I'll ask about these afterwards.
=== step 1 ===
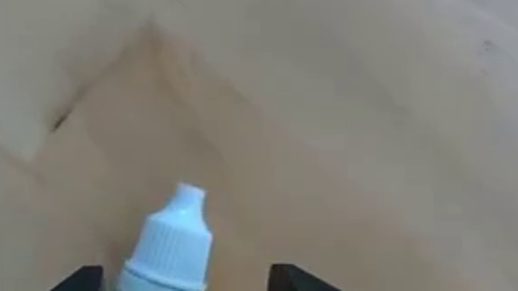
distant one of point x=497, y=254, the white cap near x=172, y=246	point x=497, y=254
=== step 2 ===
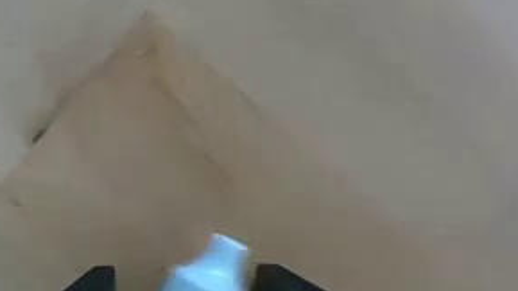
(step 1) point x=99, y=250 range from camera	0.13m
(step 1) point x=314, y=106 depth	0.14m
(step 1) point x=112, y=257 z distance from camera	0.13m
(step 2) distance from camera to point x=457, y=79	0.11m
